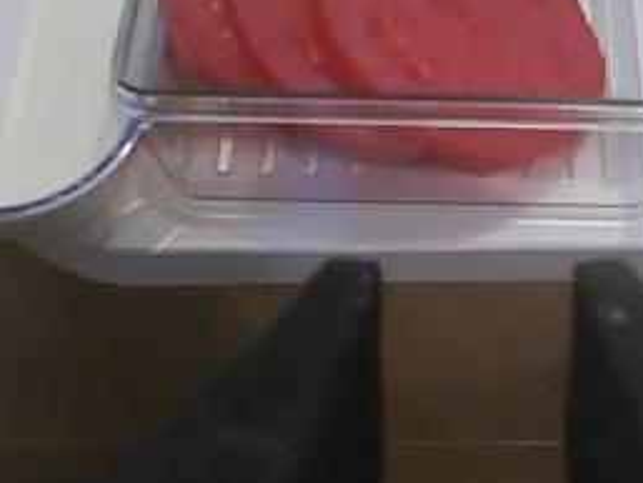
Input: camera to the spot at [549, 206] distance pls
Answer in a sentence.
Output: The distance from the camera to the spot at [549, 206] is 30.5 cm.
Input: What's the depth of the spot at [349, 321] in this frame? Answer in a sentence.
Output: Along the camera's viewing axis, the spot at [349, 321] is 10.4 cm out.
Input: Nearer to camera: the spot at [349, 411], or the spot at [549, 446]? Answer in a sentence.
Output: From the camera's viewpoint, the closer of the spot at [349, 411] and the spot at [549, 446] is the spot at [349, 411].
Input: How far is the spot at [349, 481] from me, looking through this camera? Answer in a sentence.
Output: The range from the camera to the spot at [349, 481] is 9.9 cm.
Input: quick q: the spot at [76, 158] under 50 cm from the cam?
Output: yes
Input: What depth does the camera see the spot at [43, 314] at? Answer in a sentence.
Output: From where the picture was taken, the spot at [43, 314] is about 115.0 cm away.
